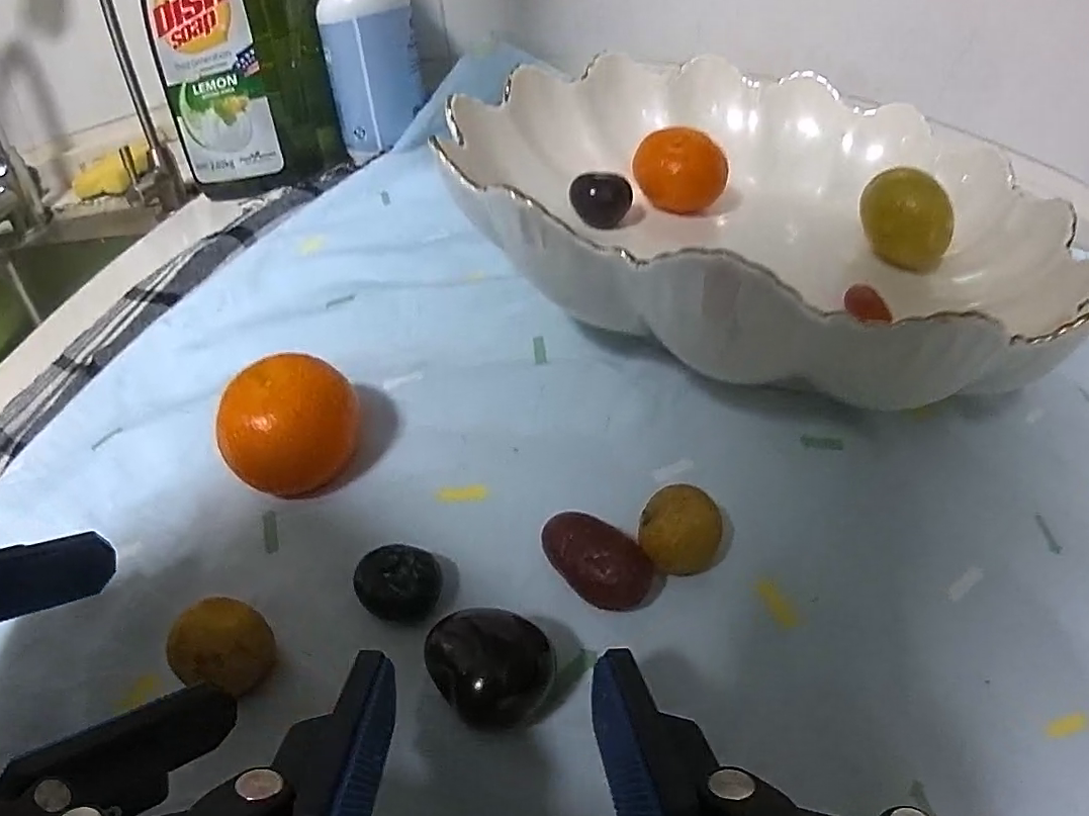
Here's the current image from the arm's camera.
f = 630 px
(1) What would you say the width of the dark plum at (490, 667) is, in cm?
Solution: 2.8
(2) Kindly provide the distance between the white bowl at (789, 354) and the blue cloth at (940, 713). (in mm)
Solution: 101
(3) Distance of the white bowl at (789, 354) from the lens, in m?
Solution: 0.147
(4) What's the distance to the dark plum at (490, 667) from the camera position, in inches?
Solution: 4.9
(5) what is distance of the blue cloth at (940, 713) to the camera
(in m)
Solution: 0.119
